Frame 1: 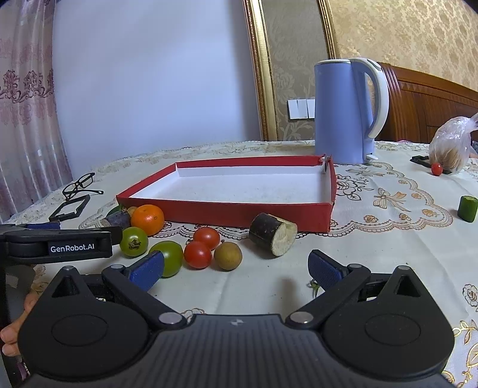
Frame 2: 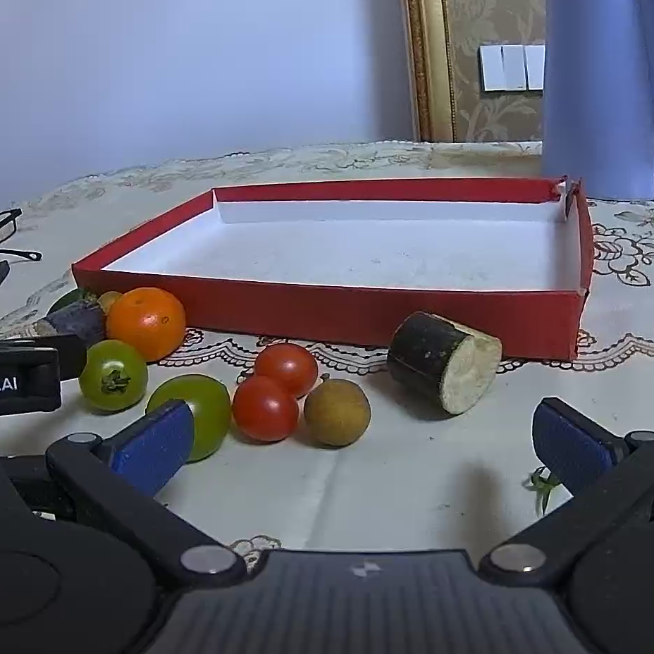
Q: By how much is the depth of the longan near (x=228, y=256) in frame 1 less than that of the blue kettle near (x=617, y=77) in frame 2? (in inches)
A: 8.4
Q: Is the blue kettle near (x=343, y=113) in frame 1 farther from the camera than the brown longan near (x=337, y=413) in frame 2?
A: Yes
